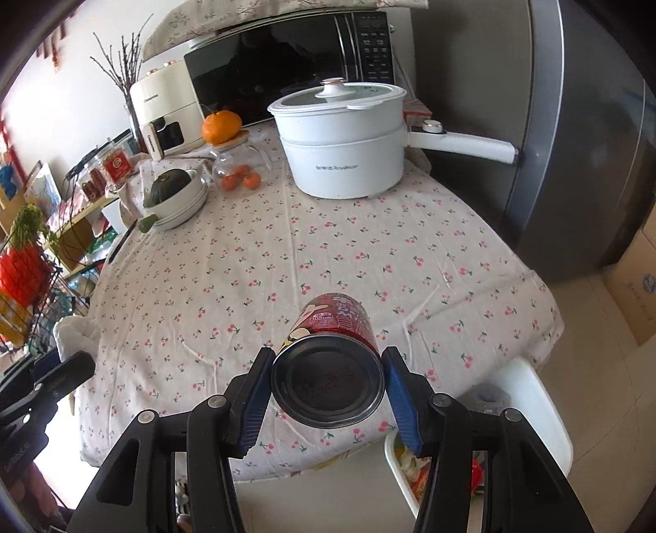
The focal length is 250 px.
Measured from the camera, the closer of the can @ column 330, row 353 and the surface at column 461, row 260 is the can @ column 330, row 353.
Measured from the camera, the surface at column 522, row 320 is 0.236 meters away.
The camera sees the surface at column 335, row 185 at a depth of 0.385 meters.
The range from the camera to the surface at column 372, row 180 is 0.378 meters.
In this image, the depth of the surface at column 386, row 223 is roughly 0.374 meters.
The surface at column 262, row 156 lies at roughly 0.451 meters from the camera.
By my estimate, the surface at column 250, row 332 is 0.296 meters from the camera.
Straight-line distance, the surface at column 262, row 156 to the can @ column 330, row 353: 0.477 meters.
